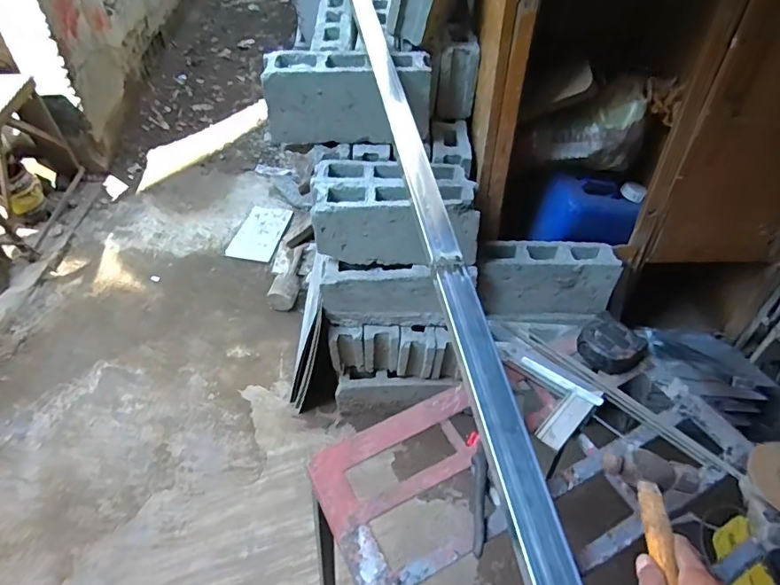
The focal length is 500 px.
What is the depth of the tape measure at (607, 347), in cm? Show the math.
Endpoints: (581, 328), (636, 366)
Actual size: about 9.9 cm
Size in the image = sqrt((636 - 581)^2 + (366 - 328)^2) = 67 px
Depth = focal length * actual size / size in the image = 500 * 9.9 / 67 = 73.9 cm
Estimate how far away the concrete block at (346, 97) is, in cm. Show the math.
Endpoints: (263, 96), (430, 96)
Actual size: about 41.3 cm
Size in the image = 430 - 263 = 167 px
Depth = focal length * actual size / size in the image = 500 * 41.3 / 167 = 123.7 cm
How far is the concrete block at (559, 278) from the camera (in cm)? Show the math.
Endpoints: (478, 272), (622, 272)
Actual size: about 39.8 cm
Size in the image = 622 - 478 = 144 px
Depth = focal length * actual size / size in the image = 500 * 39.8 / 144 = 138.2 cm
